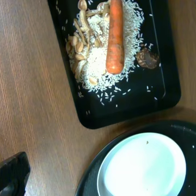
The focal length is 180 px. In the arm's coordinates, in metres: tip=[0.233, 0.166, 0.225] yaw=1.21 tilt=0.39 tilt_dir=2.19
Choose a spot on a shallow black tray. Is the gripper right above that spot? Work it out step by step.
Shallow black tray: at (121, 109)
Going straight down, the gripper lands at: (86, 100)
Gap right in the picture ~ 0.066 m
Gap up in the picture ~ -0.018 m
Picture right, in the arm's axes = (cos(yaw), sin(yaw)) = (cos(1.21), sin(1.21)) = (0.353, 0.936)
Picture up, in the arm's axes = (-sin(yaw), cos(yaw)) = (-0.936, 0.353)
Move = gap right * picture right + gap up * picture up = 0.066 * (0.353, 0.936) + (-0.018) * (-0.936, 0.353) = (0.040, 0.055) m
Goal = tip + move = (0.233, 0.166) + (0.040, 0.055) = (0.273, 0.221) m
Length of the move = sqrt(0.040**2 + 0.055**2) = 0.068 m
Lined up (within 0.02 m)? 0.068 >= 0.02, so no
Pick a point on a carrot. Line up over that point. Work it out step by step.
Carrot: at (115, 37)
Going straight down, the gripper lands at: (86, 100)
Gap right in the picture ~ 0.043 m
Gap up in the picture ~ 0.104 m
Picture right, in the arm's axes = (cos(yaw), sin(yaw)) = (cos(1.21), sin(1.21)) = (0.353, 0.936)
Picture up, in the arm's axes = (-sin(yaw), cos(yaw)) = (-0.936, 0.353)
Move = gap right * picture right + gap up * picture up = 0.043 * (0.353, 0.936) + 0.104 * (-0.936, 0.353) = (-0.082, 0.077) m
Goal = tip + move = (0.233, 0.166) + (-0.082, 0.077) = (0.151, 0.243) m
Length of the move = sqrt((-0.082)**2 + 0.077**2) = 0.112 m
Already lined up (within 0.02 m)? 0.112 >= 0.02, so no
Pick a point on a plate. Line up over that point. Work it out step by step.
Plate: at (143, 166)
Going straight down, the gripper lands at: (86, 100)
Gap right in the picture ~ 0.114 m
Gap up in the picture ~ -0.141 m
Picture right, in the arm's axes = (cos(yaw), sin(yaw)) = (cos(1.21), sin(1.21)) = (0.353, 0.936)
Picture up, in the arm's axes = (-sin(yaw), cos(yaw)) = (-0.936, 0.353)
Move = gap right * picture right + gap up * picture up = 0.114 * (0.353, 0.936) + (-0.141) * (-0.936, 0.353) = (0.172, 0.057) m
Goal = tip + move = (0.233, 0.166) + (0.172, 0.057) = (0.405, 0.223) m
Length of the move = sqrt(0.172**2 + 0.057**2) = 0.181 m
Already lined up (within 0.02 m)? 0.181 >= 0.02, so no
